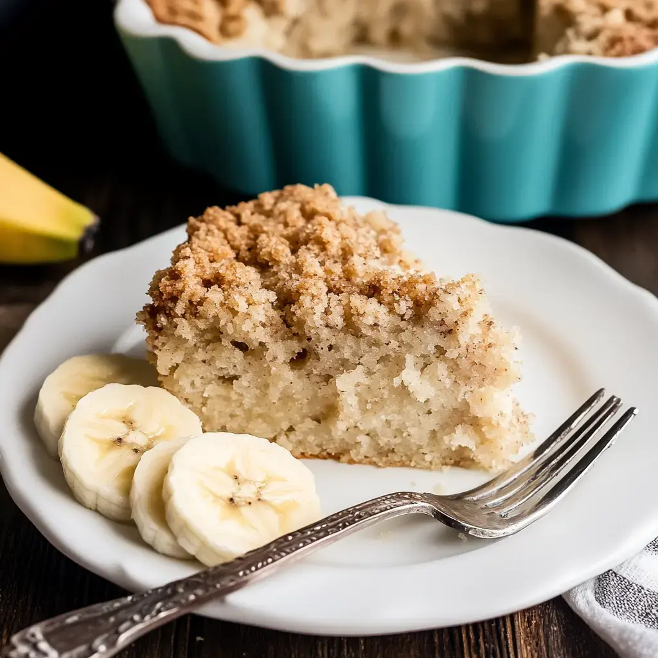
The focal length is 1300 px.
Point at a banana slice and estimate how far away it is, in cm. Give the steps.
Position in the image: (235, 495)
Endpoints: (165, 502), (313, 487)
Apparent size = √((313 − 165)² + (502 − 487)²) = 149 px
Physical size ≈ 3.0 cm
Distance from the camera = focal length × physical size ÷ apparent size = 1300 × 3.0 ÷ 149 = 26.2 cm
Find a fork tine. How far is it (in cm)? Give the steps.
Position in the image: (536, 453)
Endpoints: (473, 500), (604, 392)
Apparent size = √((604 − 473)² + (500 − 392)²) = 170 px
Physical size ≈ 3.8 cm
Distance from the camera = focal length × physical size ÷ apparent size = 1300 × 3.8 ÷ 170 = 29.1 cm
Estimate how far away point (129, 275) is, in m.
0.344
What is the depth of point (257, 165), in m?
0.383
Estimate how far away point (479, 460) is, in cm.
29.6
